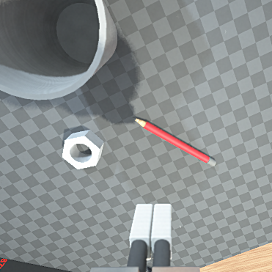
Question: How far into the scene is the spot at (53,202), counting from the camera?
(A) 10 inches
(B) 3 inches
(C) 19 inches
(D) 5 inches
Answer: A

Question: The nut at (79,156) is how far from the camera?
(A) 5 inches
(B) 9 inches
(C) 21 inches
(D) 13 inches
Answer: B

Question: In this image, which is closer: the cup at (21,10) or the pen at (176,142)?
(A) the pen
(B) the cup
Answer: B

Question: If I'm looking through this camera, how far away is the spot at (67,221)?
(A) 10 inches
(B) 21 inches
Answer: A

Question: What's the straight distance from the nut at (79,156) over to the pen at (176,142)?
(A) 4 inches
(B) 19 inches
(C) 9 inches
(D) 2 inches
Answer: A

